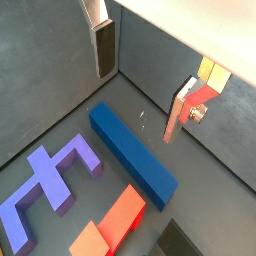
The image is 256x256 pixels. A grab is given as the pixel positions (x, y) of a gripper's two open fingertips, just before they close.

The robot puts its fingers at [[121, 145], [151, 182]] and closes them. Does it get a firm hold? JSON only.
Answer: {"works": false, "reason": "too_narrow"}

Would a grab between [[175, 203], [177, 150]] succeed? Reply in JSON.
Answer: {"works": false, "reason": "slips"}

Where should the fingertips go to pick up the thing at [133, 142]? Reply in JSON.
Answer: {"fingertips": [[100, 152], [138, 137]]}

